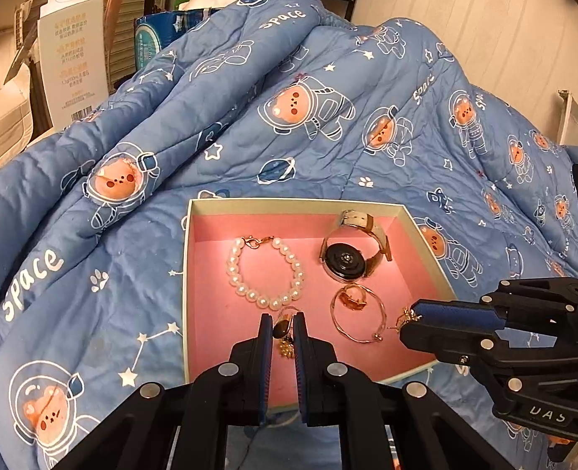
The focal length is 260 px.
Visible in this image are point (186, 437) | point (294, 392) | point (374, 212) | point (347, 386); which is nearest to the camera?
point (186, 437)

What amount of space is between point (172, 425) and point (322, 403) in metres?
0.05

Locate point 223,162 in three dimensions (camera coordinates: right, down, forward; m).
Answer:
(-0.071, -0.080, 0.266)

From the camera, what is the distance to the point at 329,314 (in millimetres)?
197

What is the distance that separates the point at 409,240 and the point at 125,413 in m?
0.25

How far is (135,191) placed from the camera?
7.88 inches

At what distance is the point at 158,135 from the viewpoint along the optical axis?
20.4 centimetres

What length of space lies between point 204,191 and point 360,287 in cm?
18.0

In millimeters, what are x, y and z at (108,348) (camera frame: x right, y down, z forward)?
(-124, 75, 130)

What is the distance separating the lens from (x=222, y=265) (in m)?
0.21

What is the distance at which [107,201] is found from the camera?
0.18 meters

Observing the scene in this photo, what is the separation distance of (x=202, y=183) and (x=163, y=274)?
122 millimetres

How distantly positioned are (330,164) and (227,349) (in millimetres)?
250

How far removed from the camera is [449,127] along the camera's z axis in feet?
1.19

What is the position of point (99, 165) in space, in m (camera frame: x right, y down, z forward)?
(-0.174, -0.068, 0.184)

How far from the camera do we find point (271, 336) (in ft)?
0.35

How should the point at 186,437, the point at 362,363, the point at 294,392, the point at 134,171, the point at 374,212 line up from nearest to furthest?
the point at 186,437 → the point at 294,392 → the point at 362,363 → the point at 134,171 → the point at 374,212

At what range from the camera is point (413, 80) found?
0.973 feet

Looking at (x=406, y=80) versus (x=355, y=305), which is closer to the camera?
(x=355, y=305)

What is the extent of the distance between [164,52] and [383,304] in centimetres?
40.9

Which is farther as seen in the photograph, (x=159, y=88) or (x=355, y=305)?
(x=159, y=88)

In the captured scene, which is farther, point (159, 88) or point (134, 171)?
point (159, 88)

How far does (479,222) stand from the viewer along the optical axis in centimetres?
34.6
